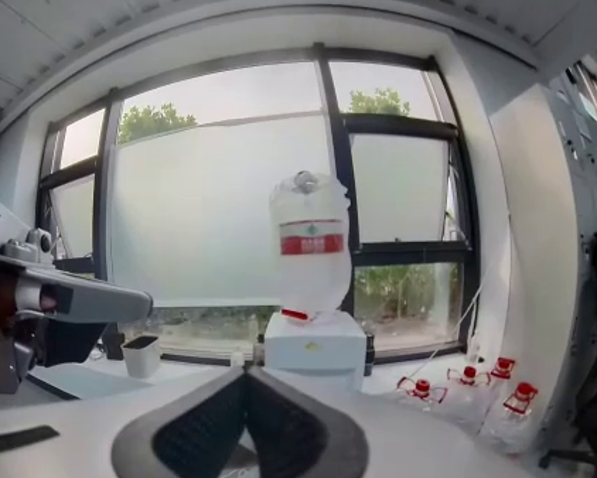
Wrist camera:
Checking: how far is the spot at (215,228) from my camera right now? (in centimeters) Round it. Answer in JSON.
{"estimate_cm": 126}
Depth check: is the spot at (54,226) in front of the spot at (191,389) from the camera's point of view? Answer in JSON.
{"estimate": false}
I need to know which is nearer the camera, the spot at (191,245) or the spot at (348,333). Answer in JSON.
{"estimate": "spot at (348,333)"}
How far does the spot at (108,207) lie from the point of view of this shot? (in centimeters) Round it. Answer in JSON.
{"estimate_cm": 119}
